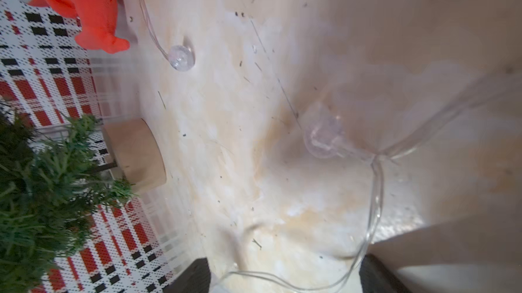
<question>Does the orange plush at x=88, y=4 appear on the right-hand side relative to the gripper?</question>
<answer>no</answer>
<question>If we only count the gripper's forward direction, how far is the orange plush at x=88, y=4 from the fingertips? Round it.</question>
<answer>7 in</answer>
